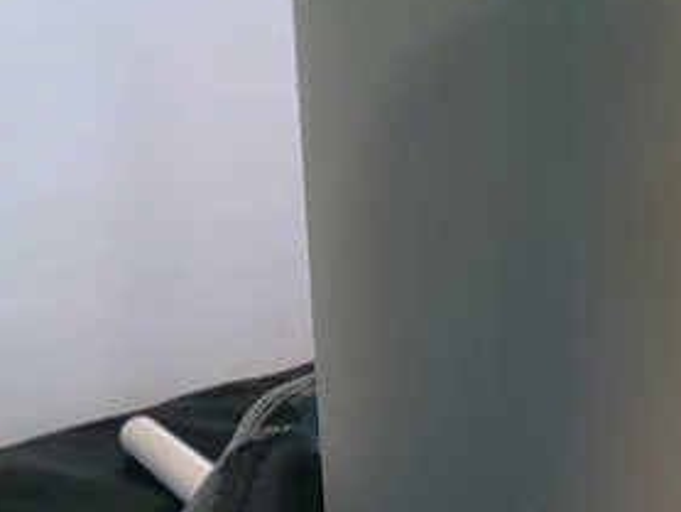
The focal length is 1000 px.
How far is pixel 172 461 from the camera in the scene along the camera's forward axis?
681 mm

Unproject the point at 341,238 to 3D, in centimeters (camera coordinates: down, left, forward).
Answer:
(-0.1, 0.0, 5.9)

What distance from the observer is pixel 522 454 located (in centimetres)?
5.3

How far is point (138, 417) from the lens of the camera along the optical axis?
2.327ft

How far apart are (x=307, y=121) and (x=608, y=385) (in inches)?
0.95

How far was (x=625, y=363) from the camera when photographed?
5.2 cm

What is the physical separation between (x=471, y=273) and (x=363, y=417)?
11mm

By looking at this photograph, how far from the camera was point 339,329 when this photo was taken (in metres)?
0.059

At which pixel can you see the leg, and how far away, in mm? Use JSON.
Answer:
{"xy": [628, 334], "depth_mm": 52}

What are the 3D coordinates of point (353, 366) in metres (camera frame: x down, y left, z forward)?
(0.007, -0.001, 0.059)

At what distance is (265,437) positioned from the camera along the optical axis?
0.073m

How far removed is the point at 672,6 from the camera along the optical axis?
0.055m

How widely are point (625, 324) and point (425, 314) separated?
0.011 m

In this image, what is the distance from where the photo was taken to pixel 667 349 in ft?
0.168
